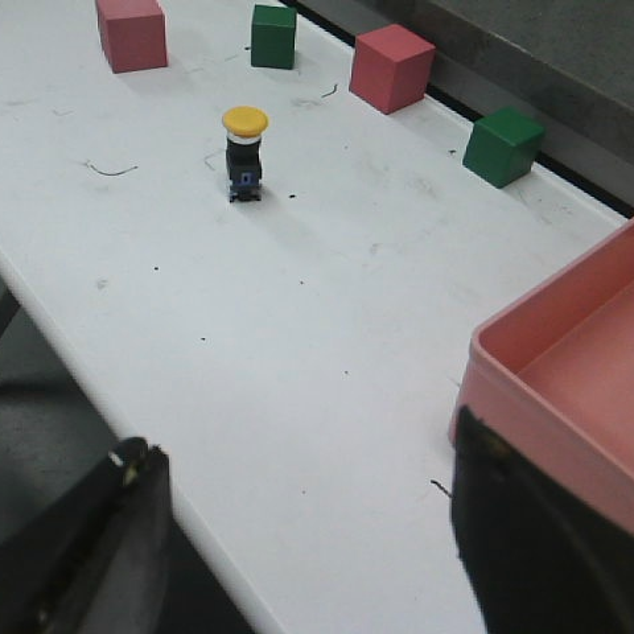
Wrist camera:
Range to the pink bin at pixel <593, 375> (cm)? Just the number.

48.1

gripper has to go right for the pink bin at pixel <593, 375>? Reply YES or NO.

YES

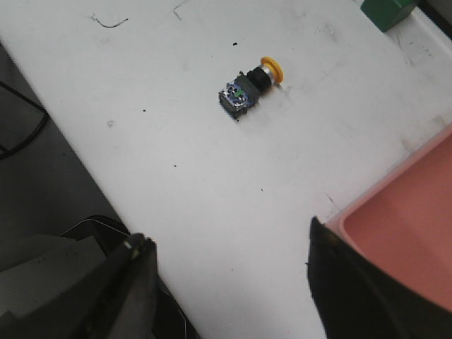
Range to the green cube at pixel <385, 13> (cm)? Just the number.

44.5

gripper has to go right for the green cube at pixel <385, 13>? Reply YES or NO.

YES

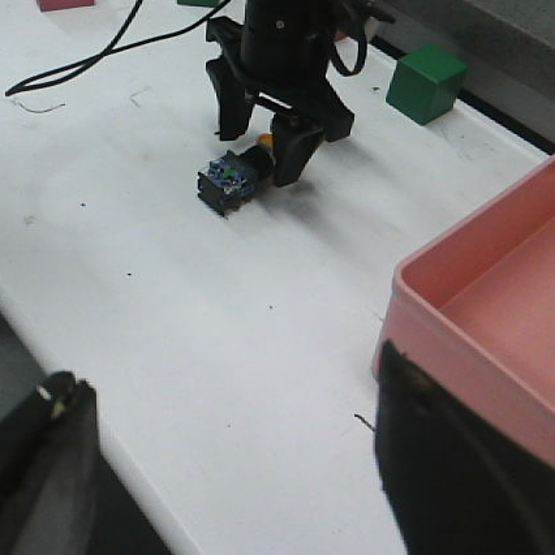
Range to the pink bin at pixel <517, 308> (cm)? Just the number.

48.0

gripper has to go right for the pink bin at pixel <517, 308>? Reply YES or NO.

YES

